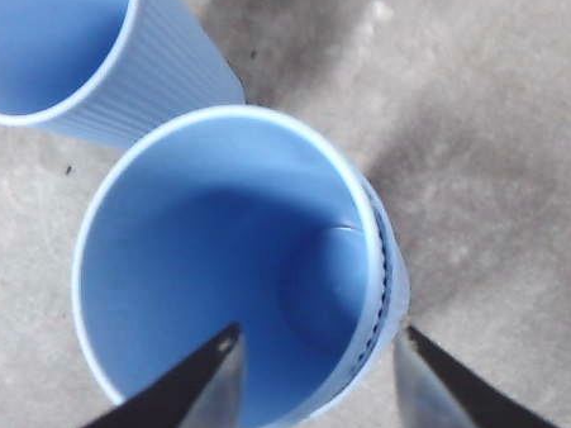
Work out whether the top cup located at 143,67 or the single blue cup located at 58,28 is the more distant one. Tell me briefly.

The single blue cup, I'd say.

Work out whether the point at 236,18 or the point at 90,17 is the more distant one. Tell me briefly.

The point at 236,18, I'd say.

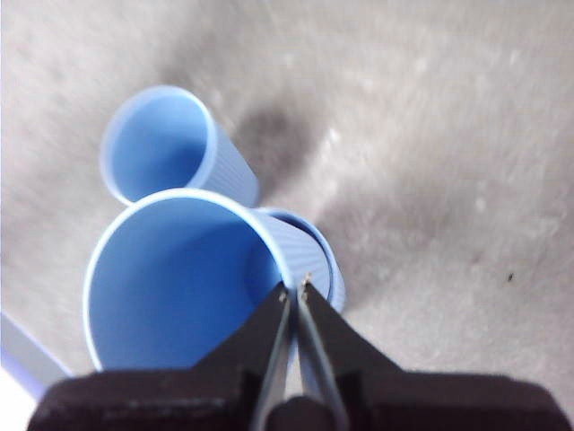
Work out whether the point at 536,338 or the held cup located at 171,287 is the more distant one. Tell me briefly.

The point at 536,338, I'd say.

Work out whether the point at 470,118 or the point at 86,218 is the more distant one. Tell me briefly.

The point at 86,218, I'd say.

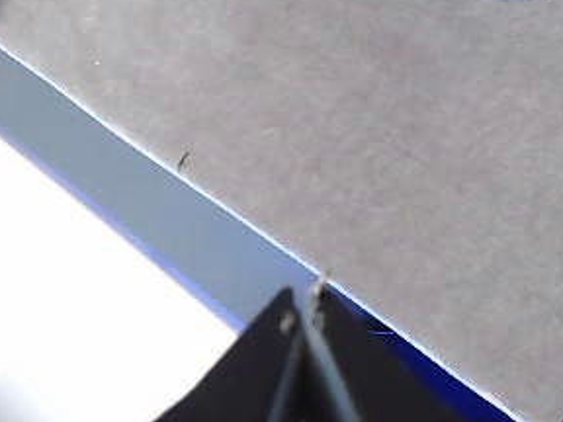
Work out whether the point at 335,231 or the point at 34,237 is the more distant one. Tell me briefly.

The point at 34,237, I'd say.

